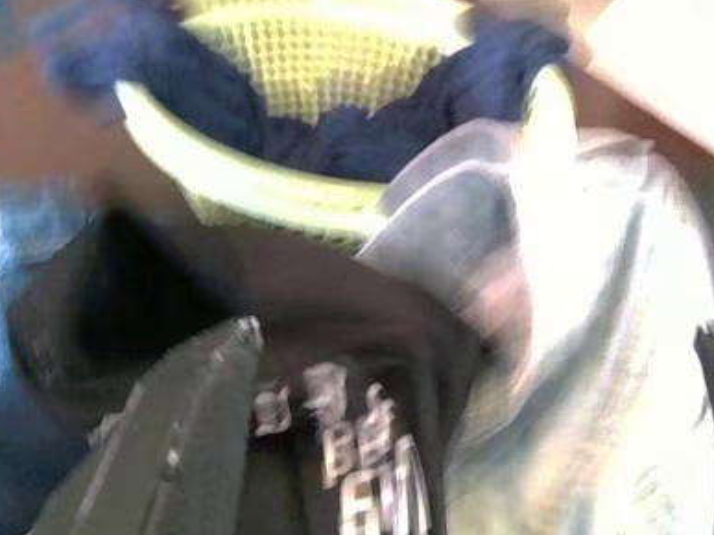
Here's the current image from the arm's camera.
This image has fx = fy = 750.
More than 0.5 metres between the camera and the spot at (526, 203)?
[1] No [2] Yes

[1] No

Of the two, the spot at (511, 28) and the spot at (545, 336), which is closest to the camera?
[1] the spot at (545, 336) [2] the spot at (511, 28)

[1] the spot at (545, 336)

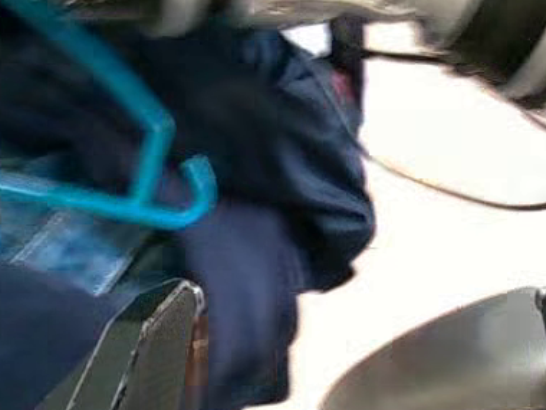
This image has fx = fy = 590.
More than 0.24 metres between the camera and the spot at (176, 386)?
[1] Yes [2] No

[2] No

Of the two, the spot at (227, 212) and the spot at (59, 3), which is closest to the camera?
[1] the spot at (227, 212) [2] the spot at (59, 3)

[2] the spot at (59, 3)

